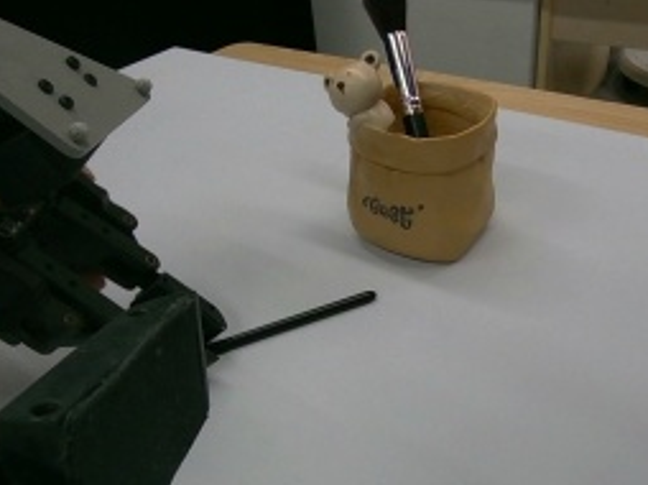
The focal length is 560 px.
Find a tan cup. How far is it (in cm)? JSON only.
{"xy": [419, 195], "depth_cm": 28.1}
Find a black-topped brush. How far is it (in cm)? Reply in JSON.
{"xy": [396, 42], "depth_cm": 30.1}
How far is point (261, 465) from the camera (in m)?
0.222
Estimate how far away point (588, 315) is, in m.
0.271
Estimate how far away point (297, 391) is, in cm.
24.9
